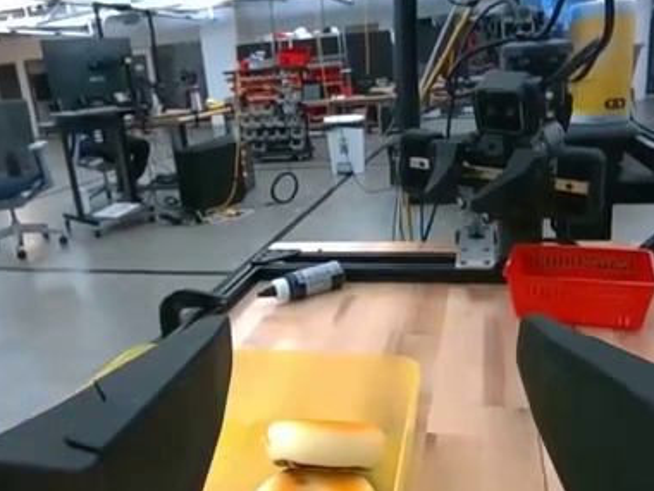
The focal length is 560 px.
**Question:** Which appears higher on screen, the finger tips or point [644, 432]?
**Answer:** the finger tips

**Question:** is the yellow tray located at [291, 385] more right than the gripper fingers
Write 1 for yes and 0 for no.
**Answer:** 0

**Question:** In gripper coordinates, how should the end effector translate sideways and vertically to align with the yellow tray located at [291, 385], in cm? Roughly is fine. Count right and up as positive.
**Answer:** (-4, -22)

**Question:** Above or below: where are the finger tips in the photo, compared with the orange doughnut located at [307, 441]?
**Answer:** above

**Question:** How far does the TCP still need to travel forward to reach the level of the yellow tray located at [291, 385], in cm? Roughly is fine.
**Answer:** 30

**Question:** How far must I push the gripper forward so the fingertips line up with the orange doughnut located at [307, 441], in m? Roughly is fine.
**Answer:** 0.19

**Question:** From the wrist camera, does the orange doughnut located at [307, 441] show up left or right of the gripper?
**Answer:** left

